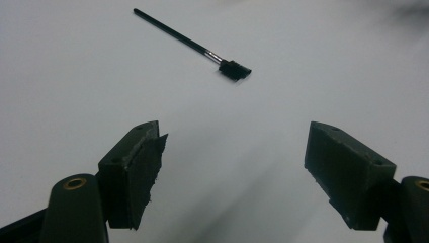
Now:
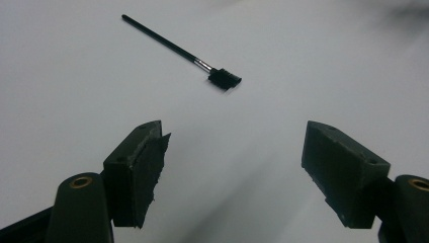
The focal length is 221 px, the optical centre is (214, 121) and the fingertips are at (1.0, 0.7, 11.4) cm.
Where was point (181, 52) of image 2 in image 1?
[191, 44]
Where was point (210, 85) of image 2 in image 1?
[220, 76]
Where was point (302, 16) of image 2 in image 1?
[307, 15]
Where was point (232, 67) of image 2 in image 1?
[242, 59]
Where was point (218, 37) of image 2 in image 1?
[227, 31]
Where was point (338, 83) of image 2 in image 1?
[342, 81]
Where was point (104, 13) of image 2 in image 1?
[116, 8]
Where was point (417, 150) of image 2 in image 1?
[421, 151]
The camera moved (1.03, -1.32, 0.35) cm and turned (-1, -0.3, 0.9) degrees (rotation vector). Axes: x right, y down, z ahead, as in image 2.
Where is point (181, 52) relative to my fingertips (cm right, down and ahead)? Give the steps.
Same point in image 1: (191, 44)
Lens distortion: small
Corrected for the turn = (191, 44) rotated by (1, 0.3, -0.9) degrees = (191, 40)
Parallax in y = 40 − 52 = -12 px
Pixels from centre = 40 − 121 = -81 px
Depth = (focal length × move down − pixels from centre × move ahead) ÷ parallax = (221 × (-1.32) − (-81) × 0.35) ÷ (-12) = (-291.72 − (-28.35)) ÷ (-12) = -263.37 ÷ (-12) = 21.9 cm
Right of the camera ≈ -3.4 cm
Down from the camera ≈ -7.0 cm
From the fingertips = (right, down, depth) − fingertips = (-3.4, -7.0, 21.9) − (1.0, 0.7, 11.4) = (-4.4, -7.7, 10.5) cm
Would the fingertips close on that exact spot? no
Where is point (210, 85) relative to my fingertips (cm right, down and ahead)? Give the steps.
Same point in image 1: (220, 76)
Lens distortion: small
Corrected for the turn = (220, 76) rotated by (1, 0.3, -0.9) degrees = (220, 72)
Parallax in y = 72 − 85 = -13 px
Pixels from centre = 72 − 121 = -49 px
Depth = (focal length × move down − pixels from centre × move ahead) ÷ parallax = (221 × (-1.32) − (-49) × 0.35) ÷ (-13) = (-291.72 − (-17.15)) ÷ (-13) = -274.57 ÷ (-13) = 21.1 cm
Right of the camera = (x − centre x) × depth ÷ focal length = (210 − 214) × 21.1 ÷ 221 = -0.4 cm
Down from the camera = (y − centre y) × depth ÷ focal length = (85 − 121) × 21.1 ÷ 221 = -3.4 cm
From the fingertips = (right, down, depth) − fingertips = (-0.4, -3.4, 21.1) − (1.0, 0.7, 11.4) = (-1.4, -4.1, 9.7) cm
Would the fingertips close on that exact spot? no
